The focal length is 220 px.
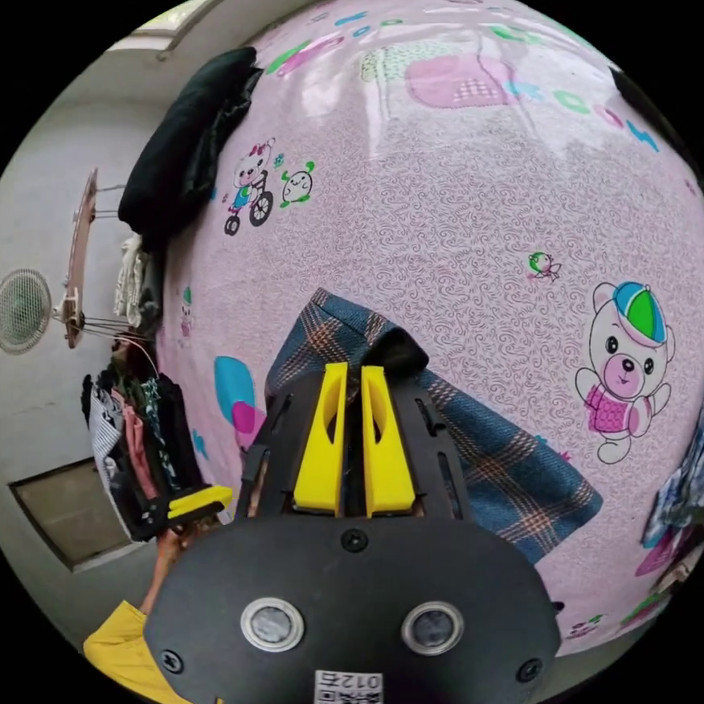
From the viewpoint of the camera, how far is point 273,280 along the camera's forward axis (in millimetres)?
289

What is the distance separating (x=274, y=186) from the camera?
27.8 cm

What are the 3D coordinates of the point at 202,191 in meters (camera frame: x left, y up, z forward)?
(0.330, 0.362, 0.360)

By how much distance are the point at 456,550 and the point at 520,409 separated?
16.5cm

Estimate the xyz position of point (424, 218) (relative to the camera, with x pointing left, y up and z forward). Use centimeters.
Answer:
(-6.6, 12.2, 17.9)

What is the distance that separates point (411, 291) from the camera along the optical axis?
0.194 meters

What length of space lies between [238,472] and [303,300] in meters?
0.421

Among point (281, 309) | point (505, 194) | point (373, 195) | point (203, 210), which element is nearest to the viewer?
point (505, 194)

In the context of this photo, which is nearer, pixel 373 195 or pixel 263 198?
pixel 373 195

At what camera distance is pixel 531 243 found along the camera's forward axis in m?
0.136

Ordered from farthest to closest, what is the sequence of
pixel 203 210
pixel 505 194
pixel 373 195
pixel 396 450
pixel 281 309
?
pixel 203 210
pixel 281 309
pixel 373 195
pixel 505 194
pixel 396 450

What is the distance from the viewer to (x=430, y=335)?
0.190 m

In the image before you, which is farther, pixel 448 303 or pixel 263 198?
pixel 263 198

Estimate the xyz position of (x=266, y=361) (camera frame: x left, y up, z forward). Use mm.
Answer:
(125, -13, 314)

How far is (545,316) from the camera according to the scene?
0.138m

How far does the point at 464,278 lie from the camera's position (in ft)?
0.557

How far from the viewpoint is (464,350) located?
0.176m

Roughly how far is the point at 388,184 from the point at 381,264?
0.087 m

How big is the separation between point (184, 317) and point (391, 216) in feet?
1.871

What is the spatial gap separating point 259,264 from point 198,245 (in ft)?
0.947

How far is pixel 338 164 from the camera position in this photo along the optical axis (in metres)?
0.218

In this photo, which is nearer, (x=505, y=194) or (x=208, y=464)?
(x=505, y=194)

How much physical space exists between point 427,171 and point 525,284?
138mm
